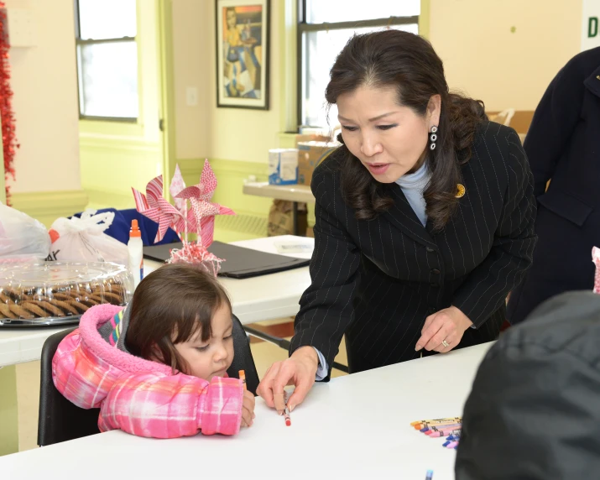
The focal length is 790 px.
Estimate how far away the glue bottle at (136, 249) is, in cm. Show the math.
Opposite edges: (134, 219), (136, 285)
Real span ≈ 17.6 cm
Span in the image = sqrt((136 - 134)^2 + (285 - 219)^2) = 66 px
Distance = focal length * real span / span in the image = 790 * 17.6 / 66 = 210.7 cm
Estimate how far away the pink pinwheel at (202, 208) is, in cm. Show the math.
Opposite edges: (205, 159), (208, 247)
Real span ≈ 23.2 cm
Span in the image = sqrt((208 - 205)^2 + (247 - 159)^2) = 88 px
Distance = focal length * real span / span in the image = 790 * 23.2 / 88 = 208.3 cm
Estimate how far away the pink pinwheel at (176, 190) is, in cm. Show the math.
Opposite edges: (177, 164), (178, 209)
Real span ≈ 12.0 cm
Span in the image = sqrt((178 - 177)^2 + (209 - 164)^2) = 45 px
Distance = focal length * real span / span in the image = 790 * 12.0 / 45 = 210.7 cm
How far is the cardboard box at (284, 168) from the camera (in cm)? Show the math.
Opposite edges: (283, 148), (283, 185)
Real span ≈ 21.6 cm
Span in the image = 185 - 148 = 37 px
Distance = focal length * real span / span in the image = 790 * 21.6 / 37 = 461.2 cm
